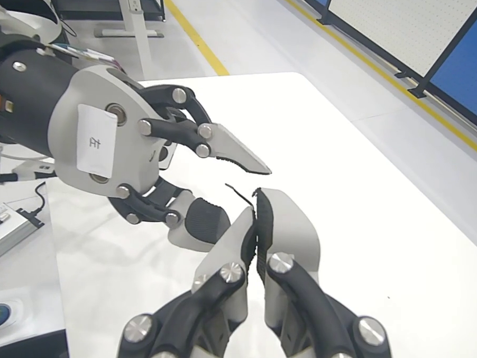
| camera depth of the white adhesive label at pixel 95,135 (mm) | 133 |
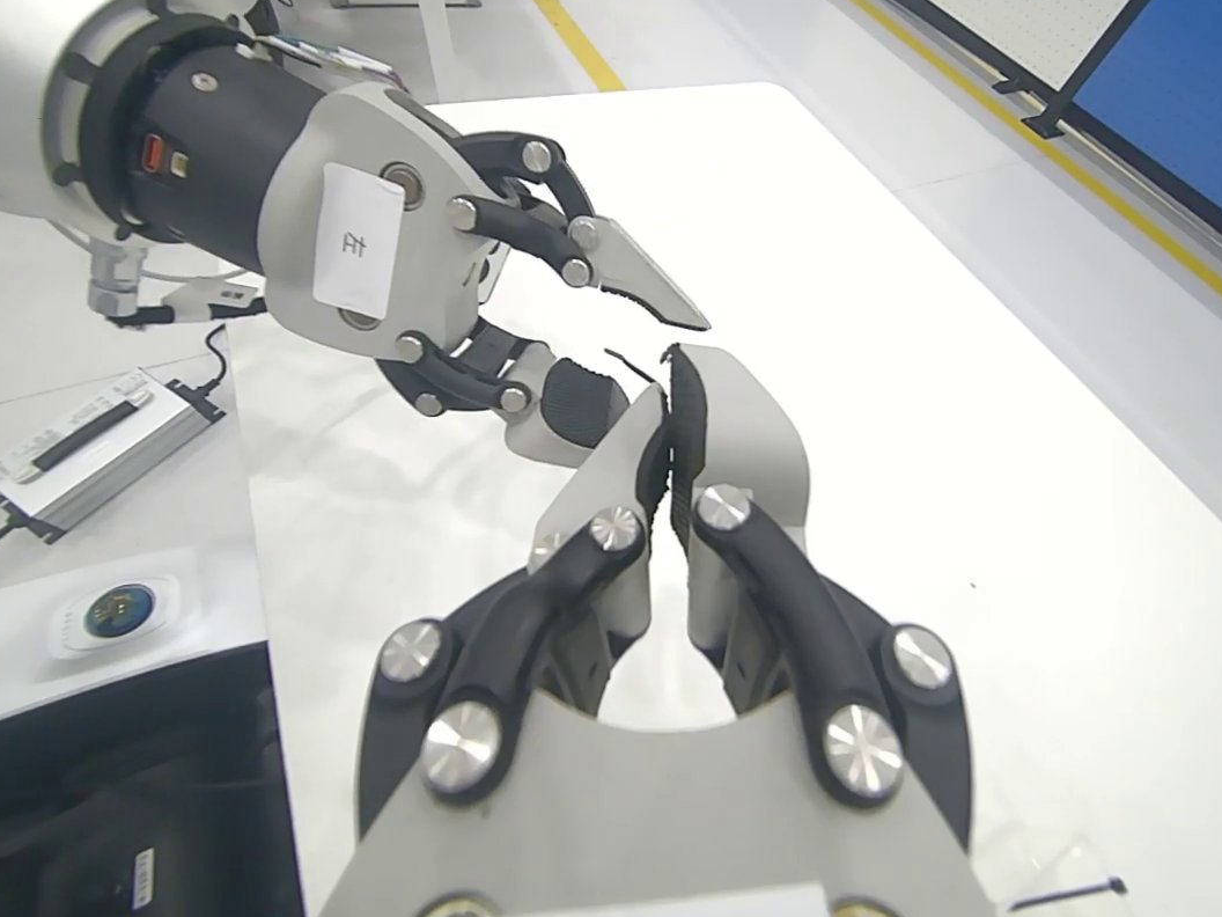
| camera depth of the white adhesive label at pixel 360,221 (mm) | 138 |
